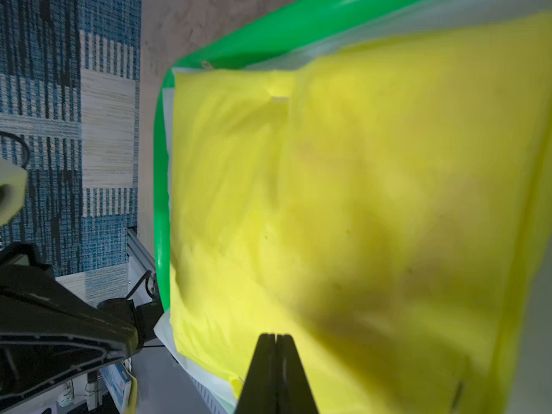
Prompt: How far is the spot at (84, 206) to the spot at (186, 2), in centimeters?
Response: About 51.0 cm apart.

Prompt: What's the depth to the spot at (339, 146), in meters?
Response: The depth is 0.094 m.

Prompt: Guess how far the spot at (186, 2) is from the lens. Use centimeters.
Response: I'd estimate 41.1 cm.

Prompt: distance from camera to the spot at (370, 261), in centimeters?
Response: Around 9.5 cm.

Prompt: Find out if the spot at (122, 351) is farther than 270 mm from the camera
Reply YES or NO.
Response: NO

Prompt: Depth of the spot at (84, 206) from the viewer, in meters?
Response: 0.645 m.

